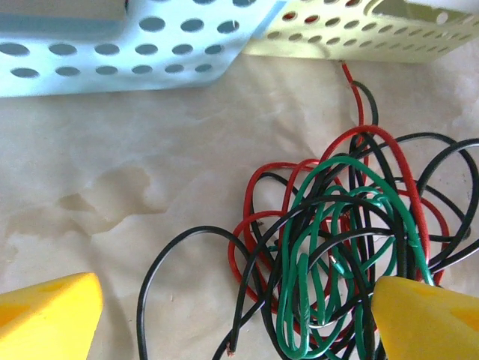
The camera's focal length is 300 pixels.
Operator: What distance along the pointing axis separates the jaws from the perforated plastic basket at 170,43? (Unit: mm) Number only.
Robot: 57
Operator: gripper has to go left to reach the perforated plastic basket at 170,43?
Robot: yes
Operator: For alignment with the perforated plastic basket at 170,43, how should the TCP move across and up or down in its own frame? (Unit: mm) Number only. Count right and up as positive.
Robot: (-26, 71)
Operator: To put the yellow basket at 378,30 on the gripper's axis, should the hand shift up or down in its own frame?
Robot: up
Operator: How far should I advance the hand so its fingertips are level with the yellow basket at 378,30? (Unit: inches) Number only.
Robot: 5.3
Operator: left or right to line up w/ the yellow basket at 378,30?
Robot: right
